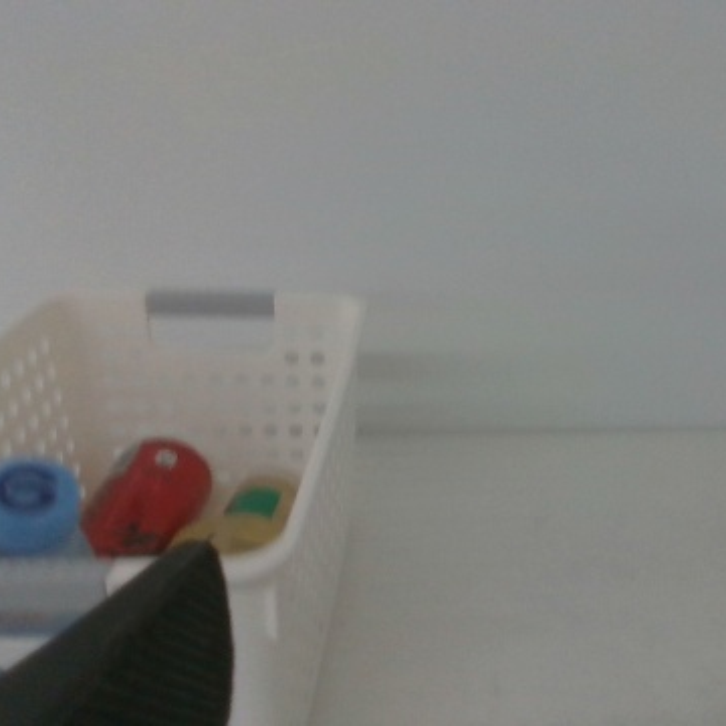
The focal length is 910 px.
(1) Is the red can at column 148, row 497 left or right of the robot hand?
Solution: Left.
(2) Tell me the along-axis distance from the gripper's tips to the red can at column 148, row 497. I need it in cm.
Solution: 31.1 cm.
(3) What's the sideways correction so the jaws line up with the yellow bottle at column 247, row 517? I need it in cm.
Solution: 12.2 cm left.
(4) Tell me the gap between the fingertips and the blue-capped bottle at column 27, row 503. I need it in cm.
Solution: 23.9 cm.
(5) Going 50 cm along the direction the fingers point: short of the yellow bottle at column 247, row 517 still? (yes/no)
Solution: No.
